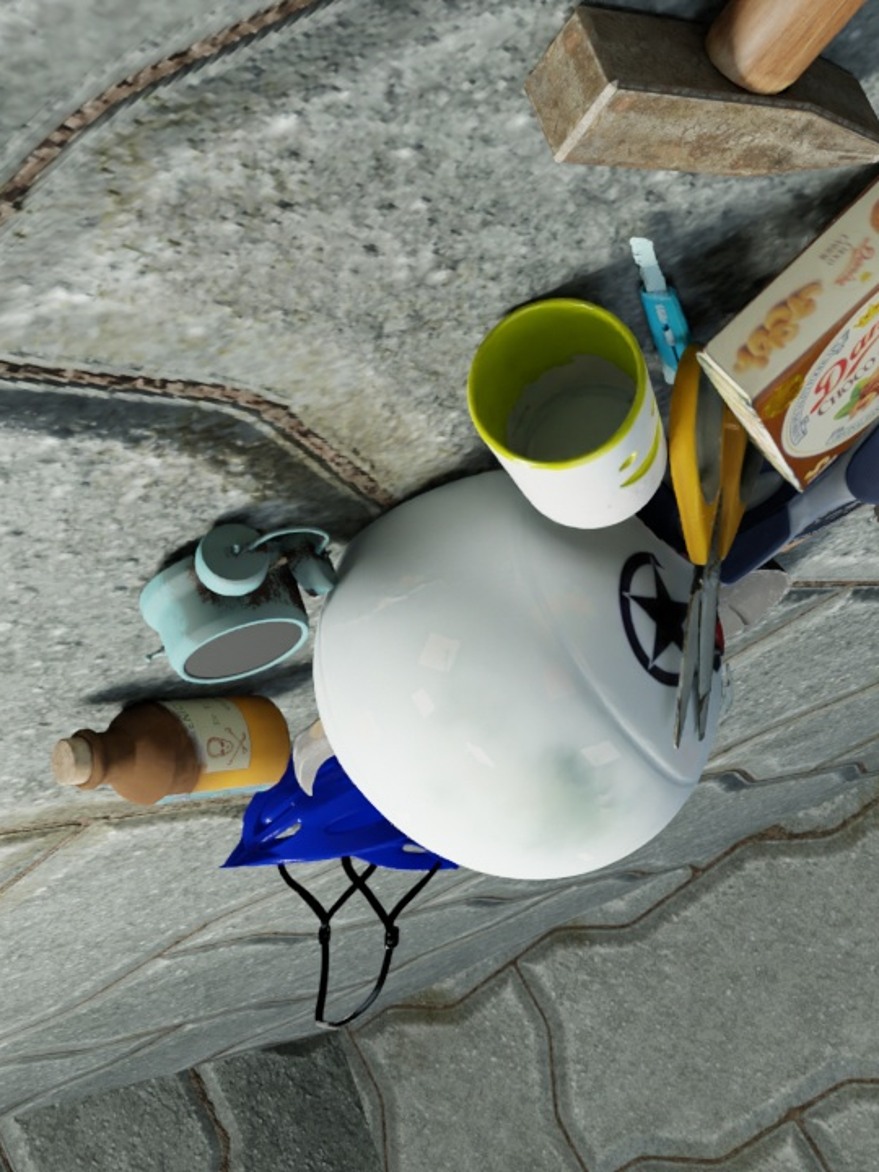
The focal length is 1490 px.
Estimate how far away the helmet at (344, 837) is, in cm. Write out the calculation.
Opposite edges: (242, 819), (394, 955)
Real size across the line of sight ≈ 16.5 cm
Size in the image = √((394 - 242)² + (955 - 819)²) = 204 px
Depth = focal length · real size / size in the image = 1490 · 16.5 / 204 = 120.5 cm
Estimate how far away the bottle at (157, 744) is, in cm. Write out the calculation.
Opposite edges: (51, 765), (289, 734)
Real size across the line of sight ≈ 15.8 cm
Size in the image = √((289 - 51)² + (765 - 734)²) = 240 px
Depth = focal length · real size / size in the image = 1490 · 15.8 / 240 = 98.1 cm
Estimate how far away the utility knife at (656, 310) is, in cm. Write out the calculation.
Opposite edges: (631, 237), (675, 377)
Real size across the line of sight ≈ 7.2 cm
Size in the image = √((675 - 631)² + (377 - 237)²) = 147 px
Depth = focal length · real size / size in the image = 1490 · 7.2 / 147 = 73.0 cm
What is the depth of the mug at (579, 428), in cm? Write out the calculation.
Opposite edges: (569, 299), (570, 528)
Real size across the line of sight ≈ 11.1 cm
Size in the image = √((570 - 569)² + (528 - 299)²) = 229 px
Depth = focal length · real size / size in the image = 1490 · 11.1 / 229 = 72.2 cm
